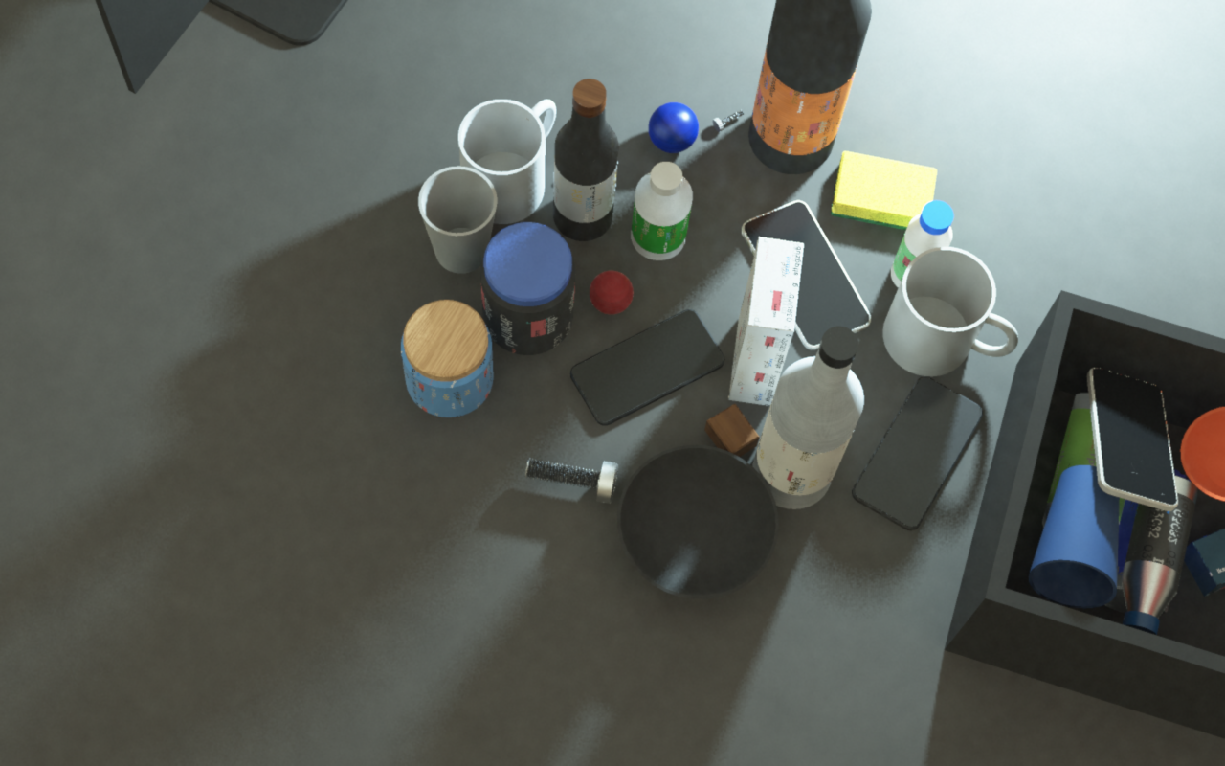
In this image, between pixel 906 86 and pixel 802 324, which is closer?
pixel 802 324

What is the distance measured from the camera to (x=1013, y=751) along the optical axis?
1697mm

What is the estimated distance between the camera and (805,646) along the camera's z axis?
172.7cm

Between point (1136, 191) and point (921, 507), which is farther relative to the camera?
point (1136, 191)

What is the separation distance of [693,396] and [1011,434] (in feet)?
0.993

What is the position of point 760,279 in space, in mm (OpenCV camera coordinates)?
(131, -92, 1674)

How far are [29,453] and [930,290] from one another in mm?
877

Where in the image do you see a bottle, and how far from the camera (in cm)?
(661,213), 178.9 cm

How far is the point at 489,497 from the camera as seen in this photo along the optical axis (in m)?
1.770

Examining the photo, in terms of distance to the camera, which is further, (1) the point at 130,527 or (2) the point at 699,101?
(2) the point at 699,101

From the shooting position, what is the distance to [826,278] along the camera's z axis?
1.863 meters

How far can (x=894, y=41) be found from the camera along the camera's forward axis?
6.503 feet

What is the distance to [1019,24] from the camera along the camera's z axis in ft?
6.551

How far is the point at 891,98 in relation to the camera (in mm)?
1955

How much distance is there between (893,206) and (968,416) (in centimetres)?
22.7

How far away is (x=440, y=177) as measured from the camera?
1790mm

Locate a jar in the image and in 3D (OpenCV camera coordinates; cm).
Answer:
(527, 288), at (-7.7, -8.6, 171.9)

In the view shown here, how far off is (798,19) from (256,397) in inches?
24.39

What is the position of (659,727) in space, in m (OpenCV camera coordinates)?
(0.043, 0.309, 1.693)
